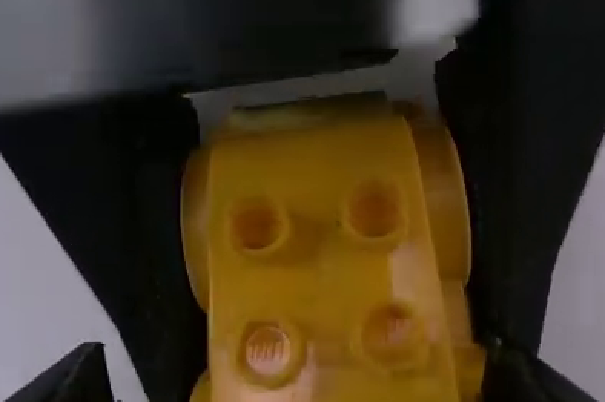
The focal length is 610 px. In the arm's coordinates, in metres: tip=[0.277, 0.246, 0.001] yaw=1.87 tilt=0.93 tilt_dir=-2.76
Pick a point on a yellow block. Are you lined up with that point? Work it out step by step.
Yellow block: at (323, 286)
Where the gripper would land if lowered straight down: (297, 374)
Error right in the picture ~ 0.005 m
Error up in the picture ~ 0.011 m
Picture right, in the arm's axes = (cos(yaw), sin(yaw)) = (cos(1.87), sin(1.87)) = (-0.295, 0.956)
Picture up, in the arm's axes = (-sin(yaw), cos(yaw)) = (-0.956, -0.295)
Move = error right * picture right + error up * picture up = 0.005 * (-0.295, 0.956) + 0.011 * (-0.956, -0.295) = (-0.012, 0.002) m
Target = tip + move = (0.277, 0.246) + (-0.012, 0.002) = (0.265, 0.248) m
Distance to move = sqrt((-0.012)**2 + 0.002**2) = 0.012 m
Lined up (within 0.02 m)? 0.012 < 0.02, so yes
